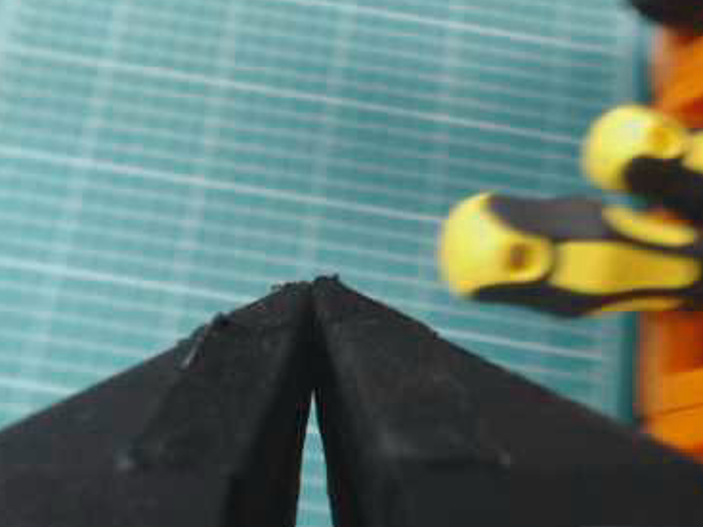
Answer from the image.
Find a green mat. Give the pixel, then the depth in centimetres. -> column 241, row 117, 51.4 centimeters
